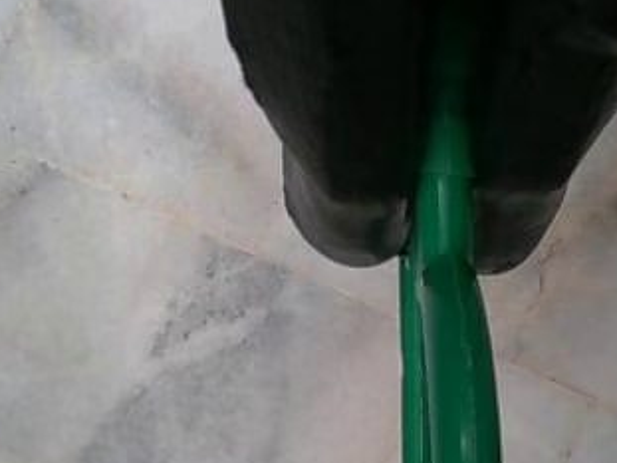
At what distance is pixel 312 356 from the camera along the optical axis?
65.7 cm

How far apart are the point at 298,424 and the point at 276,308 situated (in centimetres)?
9.8

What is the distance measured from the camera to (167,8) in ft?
2.160

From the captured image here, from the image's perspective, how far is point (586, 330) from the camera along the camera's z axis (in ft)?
2.038

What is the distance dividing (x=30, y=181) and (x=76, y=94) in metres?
0.081

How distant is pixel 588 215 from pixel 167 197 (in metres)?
0.339

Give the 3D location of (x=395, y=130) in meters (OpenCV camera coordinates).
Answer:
(0.007, -0.008, 0.066)

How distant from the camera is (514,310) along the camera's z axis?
2.067 ft

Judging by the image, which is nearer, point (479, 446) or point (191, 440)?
point (479, 446)

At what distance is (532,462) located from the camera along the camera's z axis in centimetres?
62.8

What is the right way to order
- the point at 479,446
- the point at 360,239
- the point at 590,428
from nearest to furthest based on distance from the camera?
the point at 479,446
the point at 360,239
the point at 590,428

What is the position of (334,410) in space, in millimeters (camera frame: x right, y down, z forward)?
(21, 149, 651)

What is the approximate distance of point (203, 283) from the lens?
0.666m

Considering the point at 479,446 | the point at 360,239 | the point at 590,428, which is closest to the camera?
the point at 479,446

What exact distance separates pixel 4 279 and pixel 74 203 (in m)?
0.089

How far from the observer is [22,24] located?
0.673 m

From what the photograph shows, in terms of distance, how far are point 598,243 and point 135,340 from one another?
38.9 centimetres

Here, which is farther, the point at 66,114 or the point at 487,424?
the point at 66,114

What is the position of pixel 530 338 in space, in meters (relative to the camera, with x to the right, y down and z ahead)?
(0.180, 0.086, 0.626)

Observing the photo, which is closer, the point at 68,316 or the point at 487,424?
the point at 487,424

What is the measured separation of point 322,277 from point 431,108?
0.591 m

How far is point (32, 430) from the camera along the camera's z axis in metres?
0.690

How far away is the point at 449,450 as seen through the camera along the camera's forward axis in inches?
2.34
